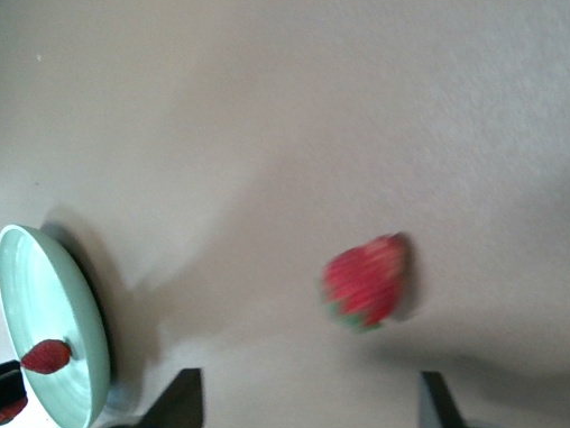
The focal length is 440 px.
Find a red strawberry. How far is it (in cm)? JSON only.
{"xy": [49, 355], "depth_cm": 40.2}
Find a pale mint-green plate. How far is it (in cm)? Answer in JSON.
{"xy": [46, 298], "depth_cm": 42.9}
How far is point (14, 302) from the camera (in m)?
0.451
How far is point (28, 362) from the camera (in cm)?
39.2
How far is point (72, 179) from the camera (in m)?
0.347
